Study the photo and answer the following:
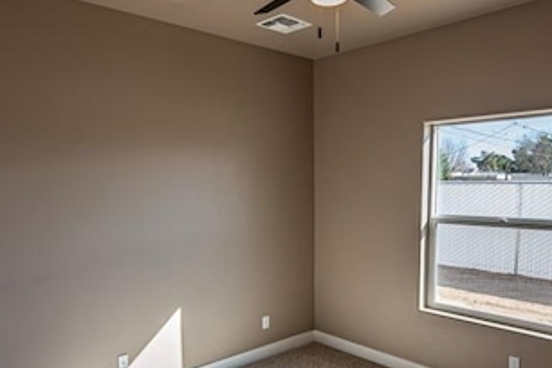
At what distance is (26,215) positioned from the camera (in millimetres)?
3065

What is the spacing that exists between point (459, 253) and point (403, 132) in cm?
105

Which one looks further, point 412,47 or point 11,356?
point 412,47

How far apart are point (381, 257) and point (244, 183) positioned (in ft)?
4.35

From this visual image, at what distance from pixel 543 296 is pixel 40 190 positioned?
10.9 ft

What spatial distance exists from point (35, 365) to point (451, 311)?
2.92 metres

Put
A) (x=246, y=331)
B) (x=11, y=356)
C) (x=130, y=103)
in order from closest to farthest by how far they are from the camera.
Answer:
(x=11, y=356) < (x=130, y=103) < (x=246, y=331)

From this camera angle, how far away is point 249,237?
13.8 ft

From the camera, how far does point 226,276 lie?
159 inches

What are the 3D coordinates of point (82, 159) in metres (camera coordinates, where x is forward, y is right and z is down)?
(3.29, -1.23, -0.13)

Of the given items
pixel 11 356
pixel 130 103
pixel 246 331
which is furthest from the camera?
pixel 246 331

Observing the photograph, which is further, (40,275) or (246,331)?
(246,331)

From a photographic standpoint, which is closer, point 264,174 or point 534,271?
point 534,271

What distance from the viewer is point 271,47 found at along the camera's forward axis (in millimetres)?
4290

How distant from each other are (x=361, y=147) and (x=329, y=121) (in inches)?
18.1

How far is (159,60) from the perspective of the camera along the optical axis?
366 centimetres

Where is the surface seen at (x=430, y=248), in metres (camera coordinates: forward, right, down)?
(3.75, 1.24, 0.53)

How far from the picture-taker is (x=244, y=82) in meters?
4.16

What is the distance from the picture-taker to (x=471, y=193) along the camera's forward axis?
3524 millimetres

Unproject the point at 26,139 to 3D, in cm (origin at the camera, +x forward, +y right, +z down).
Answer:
(309, -147, -24)

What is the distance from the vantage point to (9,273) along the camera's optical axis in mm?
2990

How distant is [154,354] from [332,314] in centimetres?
171

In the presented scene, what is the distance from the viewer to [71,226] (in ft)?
10.6
